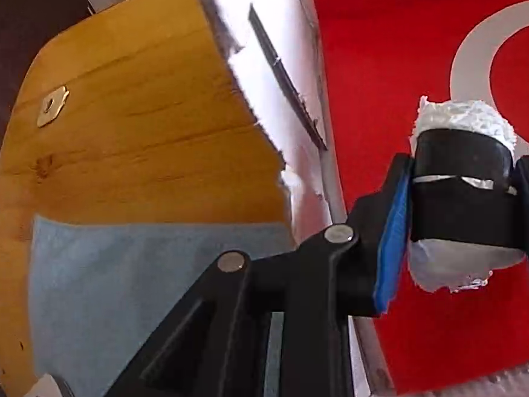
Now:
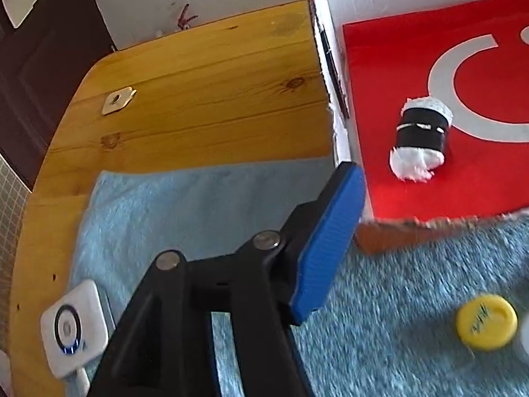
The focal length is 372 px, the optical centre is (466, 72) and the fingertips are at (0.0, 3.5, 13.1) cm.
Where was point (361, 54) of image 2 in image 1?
[344, 34]
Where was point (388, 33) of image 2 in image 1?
out of view
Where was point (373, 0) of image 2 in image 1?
out of view
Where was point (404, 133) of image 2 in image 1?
[435, 197]
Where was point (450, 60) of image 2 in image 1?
[483, 41]
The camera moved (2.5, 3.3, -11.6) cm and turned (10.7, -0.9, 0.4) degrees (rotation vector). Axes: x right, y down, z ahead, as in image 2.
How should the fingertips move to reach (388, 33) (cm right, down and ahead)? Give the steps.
Match in image 1: out of view, so can't triangulate
Estimated depth ≈ 33.5 cm
Right of the camera ≈ -7.2 cm
Down from the camera ≈ -3.6 cm
Offset = (right, down, depth) − fingertips = (-7.2, -3.6, 33.5) − (0.0, 3.5, 13.1) = (-7.2, -7.1, 20.4) cm
Between the fingers? no
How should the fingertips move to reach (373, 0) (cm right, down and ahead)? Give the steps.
Match in image 1: out of view, so can't triangulate
Estimated depth ≈ 31.7 cm
Right of the camera ≈ -8.2 cm
Down from the camera ≈ -6.3 cm
Offset = (right, down, depth) − fingertips = (-8.2, -6.3, 31.7) − (0.0, 3.5, 13.1) = (-8.2, -9.8, 18.6) cm
Between the fingers? no
